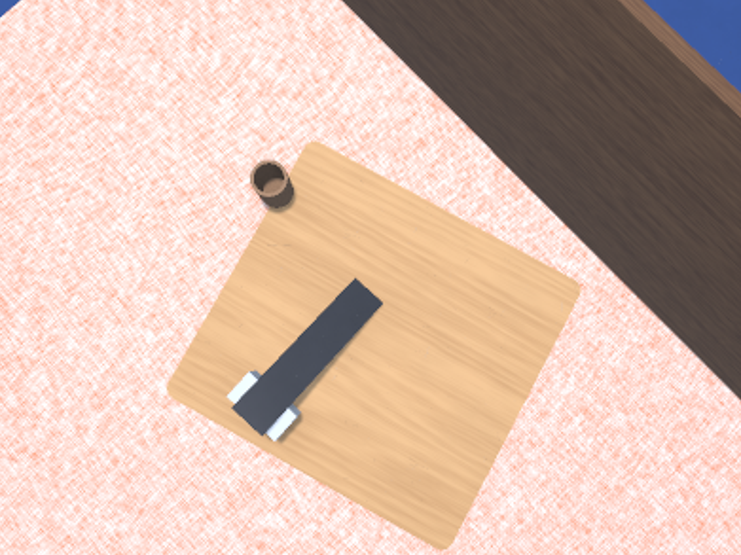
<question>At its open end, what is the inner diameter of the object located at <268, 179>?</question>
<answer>3.4 cm.</answer>
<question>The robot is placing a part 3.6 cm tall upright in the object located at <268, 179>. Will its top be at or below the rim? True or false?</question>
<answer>True.</answer>
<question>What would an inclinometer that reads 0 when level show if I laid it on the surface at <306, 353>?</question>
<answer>18°.</answer>
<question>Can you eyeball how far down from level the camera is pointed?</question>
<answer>85°.</answer>
